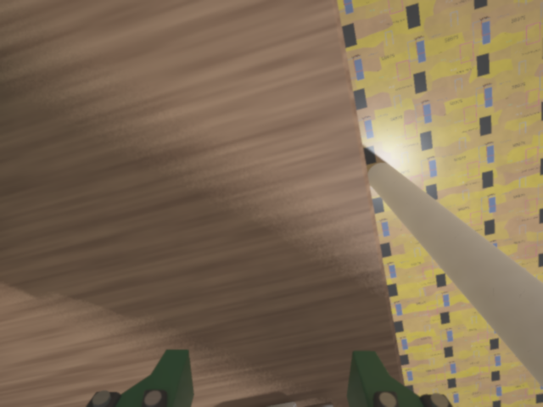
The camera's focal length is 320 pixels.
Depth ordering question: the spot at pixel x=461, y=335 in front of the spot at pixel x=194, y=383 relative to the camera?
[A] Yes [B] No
[B]
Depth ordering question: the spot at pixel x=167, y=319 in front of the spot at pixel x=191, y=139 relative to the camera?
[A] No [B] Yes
[A]
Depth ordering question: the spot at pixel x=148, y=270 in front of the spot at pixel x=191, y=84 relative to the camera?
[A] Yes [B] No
[B]
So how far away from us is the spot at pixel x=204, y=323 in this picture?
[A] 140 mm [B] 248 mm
[A]
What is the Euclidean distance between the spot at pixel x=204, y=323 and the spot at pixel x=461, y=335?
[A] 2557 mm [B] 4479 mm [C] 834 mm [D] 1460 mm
[D]
